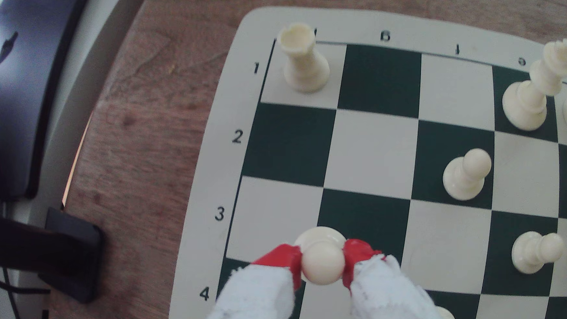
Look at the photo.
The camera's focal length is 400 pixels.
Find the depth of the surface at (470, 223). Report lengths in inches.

6.0 in

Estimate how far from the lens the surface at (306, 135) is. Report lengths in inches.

7.0 in

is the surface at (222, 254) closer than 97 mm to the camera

Nope

